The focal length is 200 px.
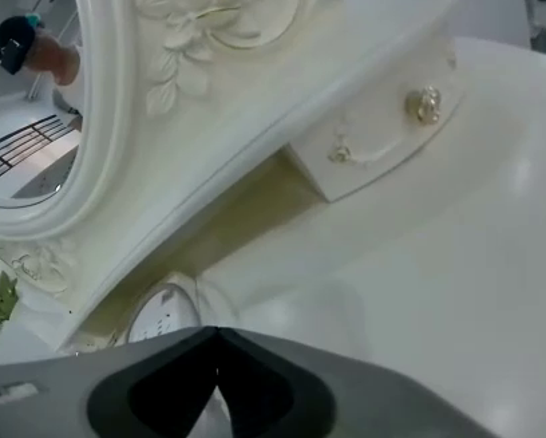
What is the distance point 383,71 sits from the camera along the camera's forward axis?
0.103 metres

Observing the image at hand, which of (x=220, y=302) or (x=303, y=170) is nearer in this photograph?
(x=303, y=170)

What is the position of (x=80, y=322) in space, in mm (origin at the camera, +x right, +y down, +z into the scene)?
(-246, 141, 171)

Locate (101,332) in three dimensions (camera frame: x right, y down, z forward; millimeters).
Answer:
(-270, 191, 224)

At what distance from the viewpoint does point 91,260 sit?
0.817 feet

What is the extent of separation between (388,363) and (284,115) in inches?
5.84

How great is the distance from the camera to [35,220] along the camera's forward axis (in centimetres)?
16.8

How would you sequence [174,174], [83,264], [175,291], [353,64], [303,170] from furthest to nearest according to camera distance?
[83,264] > [174,174] > [175,291] > [303,170] > [353,64]

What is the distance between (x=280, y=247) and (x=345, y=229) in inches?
2.32

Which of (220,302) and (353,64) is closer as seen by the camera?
(353,64)

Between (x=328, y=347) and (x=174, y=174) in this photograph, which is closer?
(x=328, y=347)

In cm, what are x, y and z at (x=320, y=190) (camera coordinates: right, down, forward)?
(3.9, -2.3, 16.7)

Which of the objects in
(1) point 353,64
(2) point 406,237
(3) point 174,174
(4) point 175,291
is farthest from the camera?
(3) point 174,174

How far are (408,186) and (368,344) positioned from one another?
110 mm

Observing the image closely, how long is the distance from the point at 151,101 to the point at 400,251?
0.828 feet

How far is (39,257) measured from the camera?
0.204 meters

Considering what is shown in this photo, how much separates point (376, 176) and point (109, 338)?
427 mm

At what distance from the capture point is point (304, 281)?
0.152 metres

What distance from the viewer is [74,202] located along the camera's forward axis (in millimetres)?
182

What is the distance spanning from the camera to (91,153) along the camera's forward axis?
161mm

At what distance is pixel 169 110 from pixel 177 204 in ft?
0.408

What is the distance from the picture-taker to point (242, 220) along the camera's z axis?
238 millimetres

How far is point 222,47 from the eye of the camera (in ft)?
0.525
